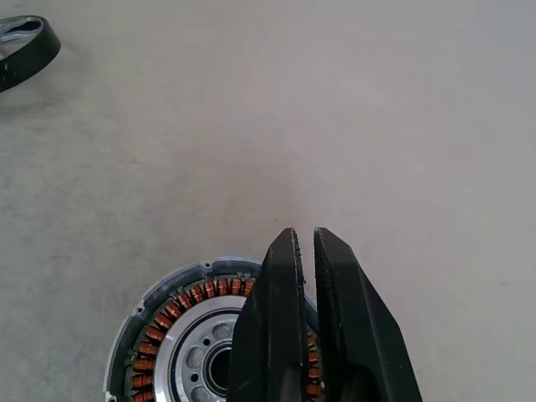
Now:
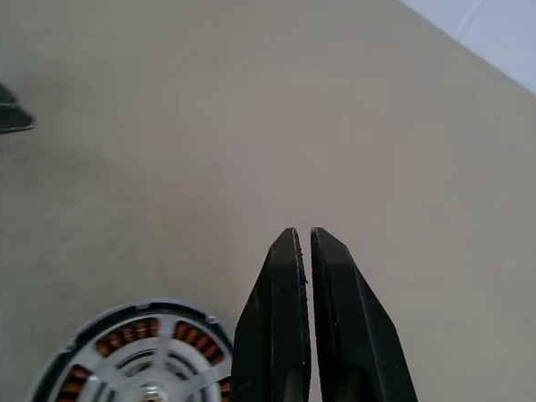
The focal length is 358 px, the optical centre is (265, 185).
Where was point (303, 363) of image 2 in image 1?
on the gripper
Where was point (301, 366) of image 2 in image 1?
on the gripper
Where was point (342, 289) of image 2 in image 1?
on the gripper
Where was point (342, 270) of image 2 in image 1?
on the gripper
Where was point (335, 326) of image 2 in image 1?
on the gripper
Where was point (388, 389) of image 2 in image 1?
on the gripper
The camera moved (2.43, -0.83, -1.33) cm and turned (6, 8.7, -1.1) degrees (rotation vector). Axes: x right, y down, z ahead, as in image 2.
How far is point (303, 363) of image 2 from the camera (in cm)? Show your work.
Match in image 1: it moves with the camera, so can't triangulate
Estimated depth ≈ 6.0 cm
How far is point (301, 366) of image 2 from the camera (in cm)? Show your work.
Match in image 1: it moves with the camera, so can't triangulate
Estimated depth ≈ 6.0 cm
